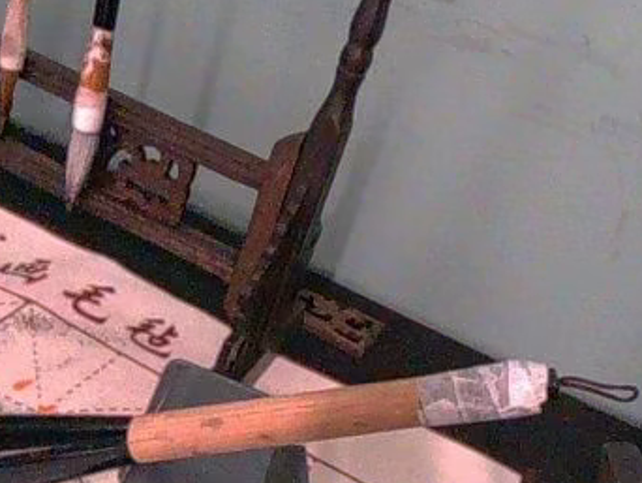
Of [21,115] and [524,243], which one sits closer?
[524,243]

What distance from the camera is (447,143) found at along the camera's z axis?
1.349 ft

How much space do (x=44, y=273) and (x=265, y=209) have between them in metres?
0.137

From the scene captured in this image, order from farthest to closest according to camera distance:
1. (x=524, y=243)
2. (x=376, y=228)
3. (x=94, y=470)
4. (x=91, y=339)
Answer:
(x=376, y=228)
(x=524, y=243)
(x=91, y=339)
(x=94, y=470)

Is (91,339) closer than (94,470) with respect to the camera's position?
No

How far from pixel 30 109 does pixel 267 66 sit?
0.475ft

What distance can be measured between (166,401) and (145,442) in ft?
0.169

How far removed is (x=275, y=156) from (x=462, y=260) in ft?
0.552

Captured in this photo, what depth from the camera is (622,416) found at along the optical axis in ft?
1.393

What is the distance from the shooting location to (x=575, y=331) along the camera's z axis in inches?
16.53

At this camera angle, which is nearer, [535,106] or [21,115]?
[535,106]

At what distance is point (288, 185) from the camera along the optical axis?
12.12 inches

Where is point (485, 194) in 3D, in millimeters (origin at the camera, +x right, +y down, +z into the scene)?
(94, -27, 413)

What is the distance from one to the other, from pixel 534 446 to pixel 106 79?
0.271 m

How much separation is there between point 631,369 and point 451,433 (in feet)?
0.419

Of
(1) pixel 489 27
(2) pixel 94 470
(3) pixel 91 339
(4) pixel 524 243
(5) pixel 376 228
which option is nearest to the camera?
(2) pixel 94 470

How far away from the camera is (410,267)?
1.472ft

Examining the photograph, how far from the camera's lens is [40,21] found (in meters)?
0.492

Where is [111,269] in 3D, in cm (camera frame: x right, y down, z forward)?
(-10.7, 1.5, 40.3)

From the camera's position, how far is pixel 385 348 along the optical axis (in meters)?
0.419

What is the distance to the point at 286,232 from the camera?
306mm

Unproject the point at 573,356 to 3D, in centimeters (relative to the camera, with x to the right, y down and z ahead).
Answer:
(15.1, 6.9, 42.6)

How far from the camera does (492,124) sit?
397 millimetres
